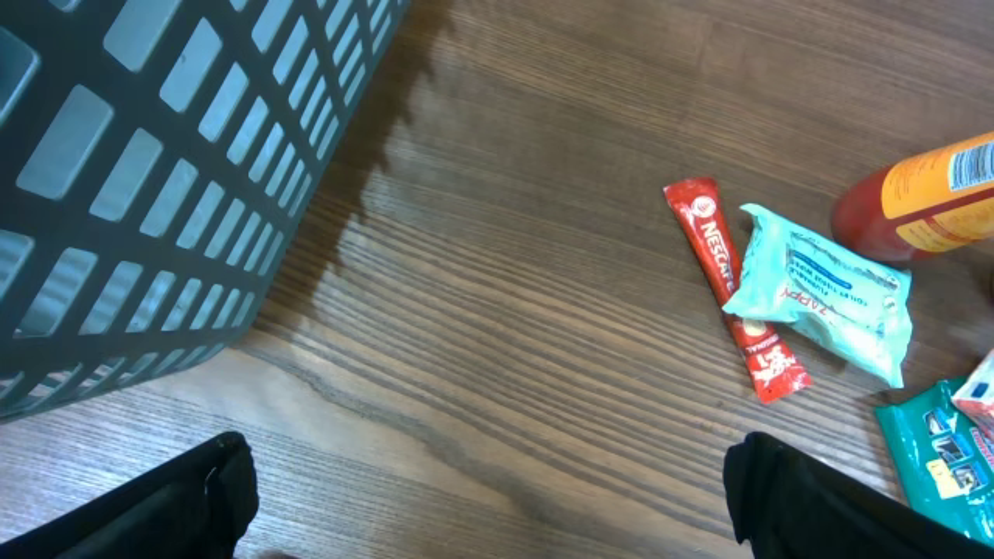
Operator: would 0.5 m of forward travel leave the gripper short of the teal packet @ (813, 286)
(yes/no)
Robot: No.
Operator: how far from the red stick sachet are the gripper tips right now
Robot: 0.285 m.
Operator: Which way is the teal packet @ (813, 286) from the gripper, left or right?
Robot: Right.
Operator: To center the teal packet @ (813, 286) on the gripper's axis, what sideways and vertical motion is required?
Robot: 0.190 m to the right; 0.064 m down.
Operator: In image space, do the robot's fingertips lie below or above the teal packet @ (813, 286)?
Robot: Below.
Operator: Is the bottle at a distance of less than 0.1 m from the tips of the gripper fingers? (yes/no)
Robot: No.
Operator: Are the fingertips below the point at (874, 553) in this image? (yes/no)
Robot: No.
